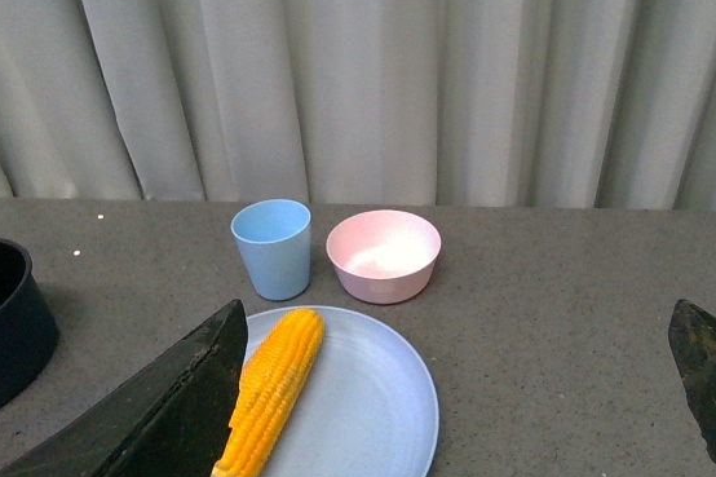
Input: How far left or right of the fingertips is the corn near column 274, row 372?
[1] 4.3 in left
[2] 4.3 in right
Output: 1
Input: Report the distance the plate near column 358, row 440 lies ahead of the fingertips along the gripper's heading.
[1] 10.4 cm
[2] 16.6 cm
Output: 2
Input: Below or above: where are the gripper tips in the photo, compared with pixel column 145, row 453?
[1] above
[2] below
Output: 1
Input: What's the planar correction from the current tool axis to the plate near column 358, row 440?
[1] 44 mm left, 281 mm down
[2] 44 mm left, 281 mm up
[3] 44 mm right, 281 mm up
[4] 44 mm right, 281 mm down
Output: 1
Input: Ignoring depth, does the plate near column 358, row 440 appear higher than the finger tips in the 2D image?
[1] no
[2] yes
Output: 1
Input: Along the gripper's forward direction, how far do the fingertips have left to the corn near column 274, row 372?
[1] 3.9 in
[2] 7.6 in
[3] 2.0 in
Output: 2
